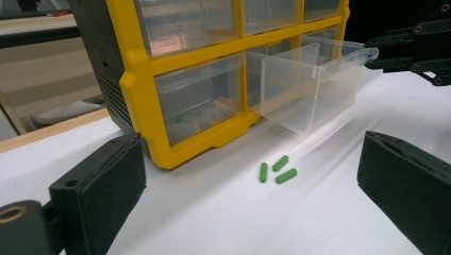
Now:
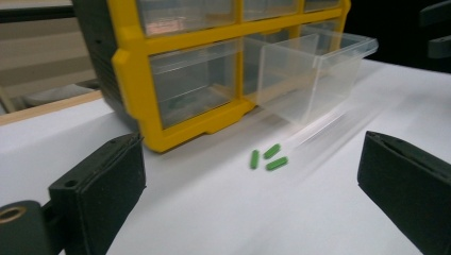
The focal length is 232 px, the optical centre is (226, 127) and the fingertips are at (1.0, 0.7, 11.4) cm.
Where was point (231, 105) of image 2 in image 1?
[237, 118]
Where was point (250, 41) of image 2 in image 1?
[252, 55]
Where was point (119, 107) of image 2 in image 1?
[127, 126]
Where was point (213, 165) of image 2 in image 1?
[222, 180]
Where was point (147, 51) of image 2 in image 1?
[152, 72]
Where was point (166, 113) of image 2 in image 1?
[173, 129]
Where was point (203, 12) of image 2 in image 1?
[205, 27]
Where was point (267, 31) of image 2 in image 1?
[268, 43]
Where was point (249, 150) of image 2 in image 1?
[257, 163]
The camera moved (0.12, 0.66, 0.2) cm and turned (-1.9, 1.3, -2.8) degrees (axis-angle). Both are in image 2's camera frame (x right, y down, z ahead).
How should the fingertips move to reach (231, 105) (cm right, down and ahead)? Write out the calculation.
Match in image 1: (237, 118)
Lens distortion: small
With the camera's turn undone = (237, 118) rotated by (1.9, -1.3, 2.8) degrees = (232, 111)
Parallax in y = 111 − 105 = 6 px, too small to triangulate
Estimated depth ≈ 30.0 cm
Right of the camera = (x − centre x) × depth / focal length = (231 − 226) × 30.0 / 232 = 0.6 cm
Down from the camera = (y − centre y) × depth / focal length = (105 − 127) × 30.0 / 232 = -2.8 cm
From the fingertips = (right, down, depth) − fingertips = (0.6, -2.8, 30.0) − (1.0, 0.7, 11.4) = (-0.4, -3.5, 18.6) cm
Would the fingertips close on that exact spot? no
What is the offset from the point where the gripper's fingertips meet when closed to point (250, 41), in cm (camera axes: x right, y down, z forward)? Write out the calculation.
Match in image 1: (252, 55)
Lens distortion: small
With the camera's turn undone = (252, 55) rotated by (1.9, -1.3, 2.8) degrees = (251, 48)
Parallax in y = 48 − 41 = 7 px, too small to triangulate
Estimated depth ≈ 26.4 cm
Right of the camera = (x − centre x) × depth / focal length = (250 − 226) × 26.4 / 232 = 2.7 cm
Down from the camera = (y − centre y) × depth / focal length = (41 − 127) × 26.4 / 232 = -9.8 cm
From the fingertips = (right, down, depth) − fingertips = (2.7, -9.8, 26.4) − (1.0, 0.7, 11.4) = (1.7, -10.5, 15.0) cm
Would the fingertips close on that exact spot? no
